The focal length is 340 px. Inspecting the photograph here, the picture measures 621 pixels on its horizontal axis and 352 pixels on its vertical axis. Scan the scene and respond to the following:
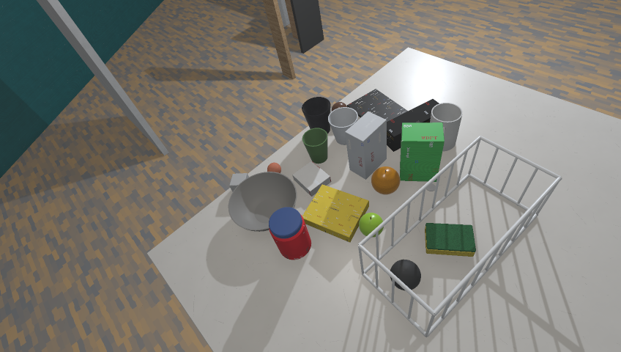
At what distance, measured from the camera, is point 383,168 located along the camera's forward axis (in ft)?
2.956

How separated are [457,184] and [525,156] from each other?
0.218 metres

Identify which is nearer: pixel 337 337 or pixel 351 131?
pixel 337 337

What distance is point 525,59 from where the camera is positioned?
238.9 cm

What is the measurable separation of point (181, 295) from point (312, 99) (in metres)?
0.679

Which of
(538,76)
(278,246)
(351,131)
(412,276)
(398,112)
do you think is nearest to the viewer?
(412,276)

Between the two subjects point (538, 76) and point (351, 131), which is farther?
point (538, 76)

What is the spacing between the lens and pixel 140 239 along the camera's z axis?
1.986 m

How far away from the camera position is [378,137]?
90.0cm

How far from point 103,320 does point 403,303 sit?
1642 millimetres

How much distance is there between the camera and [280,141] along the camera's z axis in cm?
229.5

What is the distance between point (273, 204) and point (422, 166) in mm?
423

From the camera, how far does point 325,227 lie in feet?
2.839

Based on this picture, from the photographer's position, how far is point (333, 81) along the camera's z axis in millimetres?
2616

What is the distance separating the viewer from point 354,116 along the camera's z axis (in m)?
1.045

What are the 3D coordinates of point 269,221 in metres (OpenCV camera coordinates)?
(-0.095, 0.105, 0.791)

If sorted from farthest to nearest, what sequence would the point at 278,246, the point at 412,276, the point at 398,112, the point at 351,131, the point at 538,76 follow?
the point at 538,76, the point at 398,112, the point at 351,131, the point at 278,246, the point at 412,276

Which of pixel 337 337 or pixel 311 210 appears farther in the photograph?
pixel 311 210

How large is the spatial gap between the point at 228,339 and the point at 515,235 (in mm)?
686

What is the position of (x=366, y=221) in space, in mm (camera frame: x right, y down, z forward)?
(137, 112, 825)

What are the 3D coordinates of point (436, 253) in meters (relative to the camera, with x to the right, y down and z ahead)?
(0.297, 0.182, 0.795)

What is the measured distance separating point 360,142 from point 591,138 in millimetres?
648

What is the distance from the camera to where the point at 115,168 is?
2.417 meters
